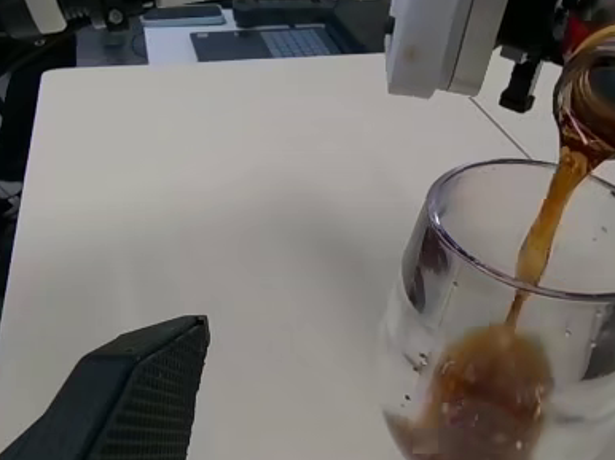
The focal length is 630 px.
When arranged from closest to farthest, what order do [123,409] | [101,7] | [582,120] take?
[123,409]
[582,120]
[101,7]

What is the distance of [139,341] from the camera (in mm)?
85

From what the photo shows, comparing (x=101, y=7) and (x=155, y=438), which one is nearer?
(x=155, y=438)

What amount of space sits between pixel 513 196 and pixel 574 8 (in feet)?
0.197

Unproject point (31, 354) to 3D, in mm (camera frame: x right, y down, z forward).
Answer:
(-155, 70, 358)

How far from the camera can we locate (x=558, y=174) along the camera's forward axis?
16.3 centimetres

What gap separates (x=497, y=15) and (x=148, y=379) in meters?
0.147

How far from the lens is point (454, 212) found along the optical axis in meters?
0.175

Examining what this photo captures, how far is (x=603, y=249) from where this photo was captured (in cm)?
16.9

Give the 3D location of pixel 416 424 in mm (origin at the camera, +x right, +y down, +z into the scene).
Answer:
(32, 57, 179)

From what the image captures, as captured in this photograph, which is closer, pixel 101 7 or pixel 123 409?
pixel 123 409

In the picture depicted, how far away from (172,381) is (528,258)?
0.396 feet

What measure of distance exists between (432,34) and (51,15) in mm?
164

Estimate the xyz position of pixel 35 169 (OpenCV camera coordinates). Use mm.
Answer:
(-215, -47, 517)

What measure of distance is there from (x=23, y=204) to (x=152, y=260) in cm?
12.2

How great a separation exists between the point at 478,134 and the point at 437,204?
17.22 inches

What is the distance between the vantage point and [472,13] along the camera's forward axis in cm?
17.6

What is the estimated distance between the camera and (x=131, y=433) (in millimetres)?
71

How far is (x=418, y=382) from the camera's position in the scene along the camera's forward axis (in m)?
0.176

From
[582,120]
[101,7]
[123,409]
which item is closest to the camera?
[123,409]

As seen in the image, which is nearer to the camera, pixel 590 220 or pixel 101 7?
pixel 590 220

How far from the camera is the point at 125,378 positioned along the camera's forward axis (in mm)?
73

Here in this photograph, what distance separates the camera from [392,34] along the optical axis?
187 mm
